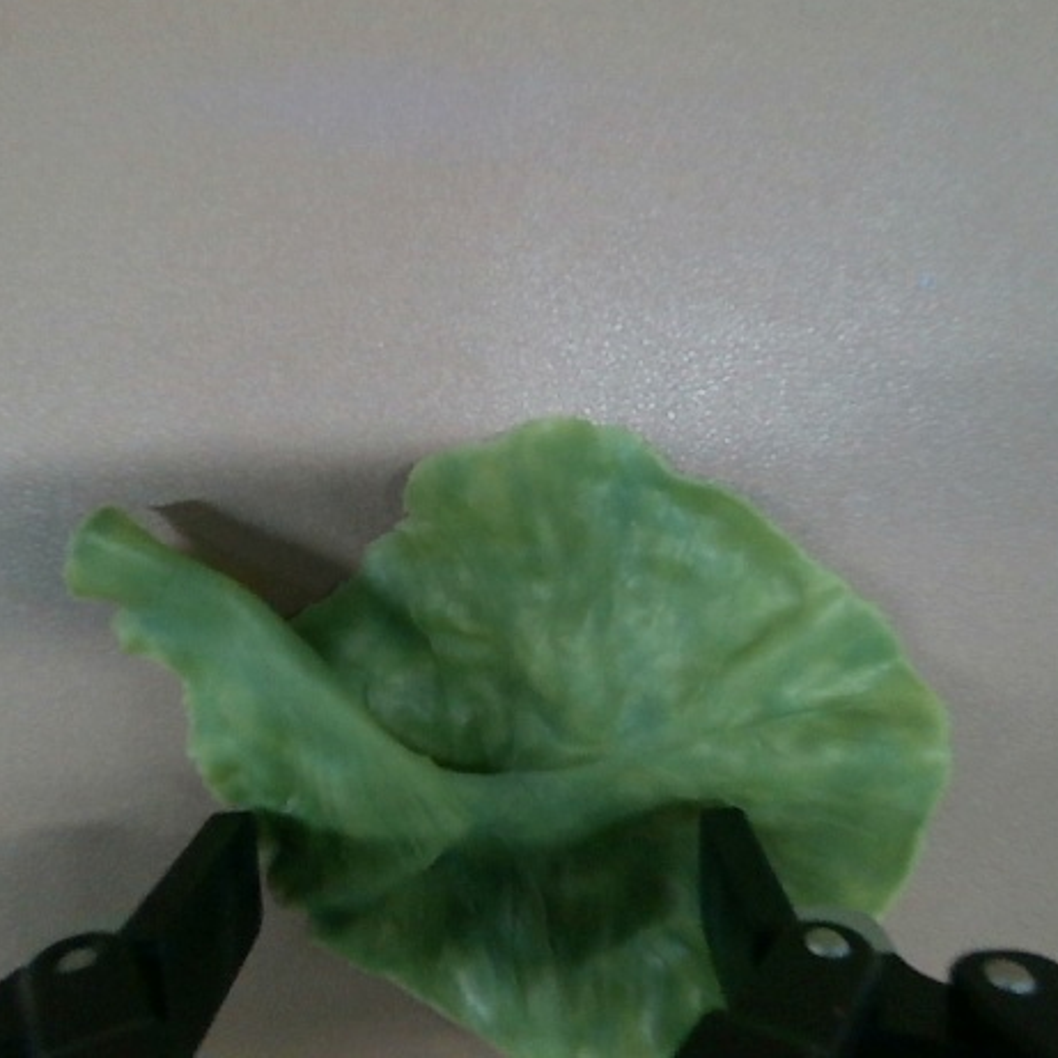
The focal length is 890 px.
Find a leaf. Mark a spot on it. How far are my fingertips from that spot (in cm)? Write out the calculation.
Where the fingertips would meet: at (479, 834), depth ≈ 16.4 cm
Leaf: at (533, 726), depth ≈ 14.7 cm
Forward = object depth − fingertip depth = 14.7 − 16.4 = -1.7 cm
Right of the fingertips ≈ 1.0 cm
Down from the fingertips ≈ -2.4 cm
Total distance = √(forward² + right² + down²) = √((-1.7)² + 1.0² + (-2.4)²) = 3.1 cm
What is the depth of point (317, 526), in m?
0.151
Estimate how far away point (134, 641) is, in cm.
13.7
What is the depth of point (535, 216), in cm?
14.9
